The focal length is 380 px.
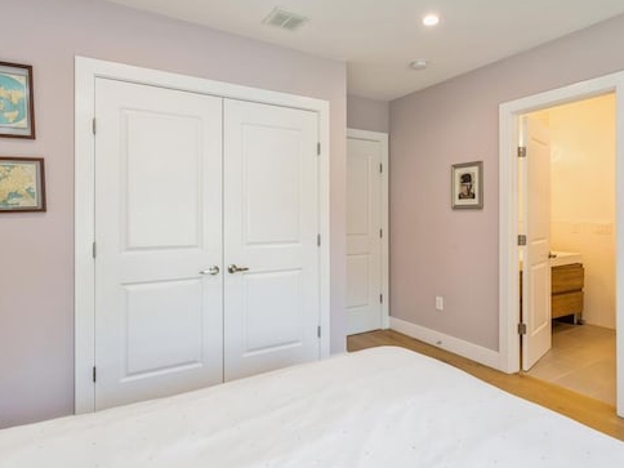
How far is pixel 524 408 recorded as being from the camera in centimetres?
124

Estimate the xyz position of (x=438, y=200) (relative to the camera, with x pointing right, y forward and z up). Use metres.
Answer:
(1.23, 3.57, 0.33)

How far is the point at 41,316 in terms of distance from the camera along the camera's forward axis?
2.21m

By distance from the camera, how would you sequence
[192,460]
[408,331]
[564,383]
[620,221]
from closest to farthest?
[192,460] < [620,221] < [564,383] < [408,331]

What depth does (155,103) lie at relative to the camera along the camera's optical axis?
7.99 ft

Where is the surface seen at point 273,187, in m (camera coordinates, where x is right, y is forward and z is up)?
(-0.27, 2.82, 0.34)

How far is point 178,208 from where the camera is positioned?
2515mm

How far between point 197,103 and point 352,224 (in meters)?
2.05

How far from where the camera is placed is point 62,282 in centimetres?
225

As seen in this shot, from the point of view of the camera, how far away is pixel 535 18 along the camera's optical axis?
89.0 inches

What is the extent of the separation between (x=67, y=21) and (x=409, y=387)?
259 centimetres

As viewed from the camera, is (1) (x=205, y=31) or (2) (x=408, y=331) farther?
(2) (x=408, y=331)

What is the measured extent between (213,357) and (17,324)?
1.07 metres

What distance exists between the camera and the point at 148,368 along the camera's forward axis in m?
2.48

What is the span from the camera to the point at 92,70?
7.42 ft

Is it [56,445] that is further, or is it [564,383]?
[564,383]

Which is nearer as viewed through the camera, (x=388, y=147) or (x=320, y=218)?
(x=320, y=218)

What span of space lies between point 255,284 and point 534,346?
2.34 metres

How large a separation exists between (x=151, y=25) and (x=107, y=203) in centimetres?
114

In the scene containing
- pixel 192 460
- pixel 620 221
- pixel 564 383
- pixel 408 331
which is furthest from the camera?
pixel 408 331

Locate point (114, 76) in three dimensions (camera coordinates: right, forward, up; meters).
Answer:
(-1.15, 2.31, 0.93)

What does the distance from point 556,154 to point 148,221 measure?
4670mm

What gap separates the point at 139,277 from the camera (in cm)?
244
